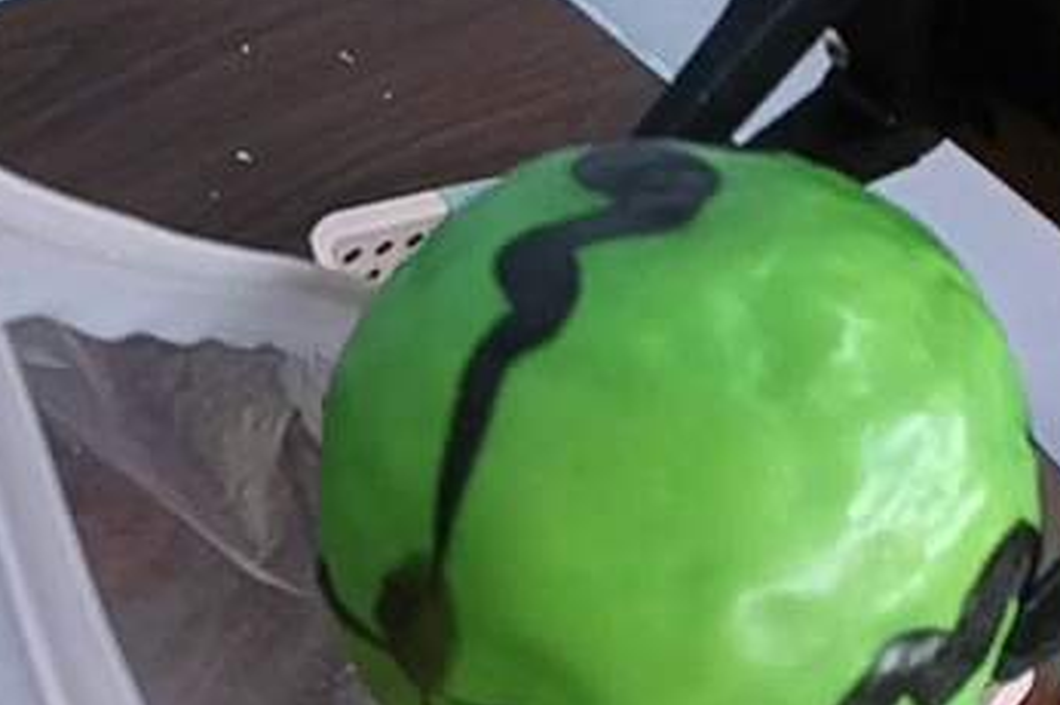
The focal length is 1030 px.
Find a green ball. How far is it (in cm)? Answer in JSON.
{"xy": [684, 498], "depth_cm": 8.1}
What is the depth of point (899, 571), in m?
0.084
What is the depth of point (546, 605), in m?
0.085
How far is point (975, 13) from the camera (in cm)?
14.0
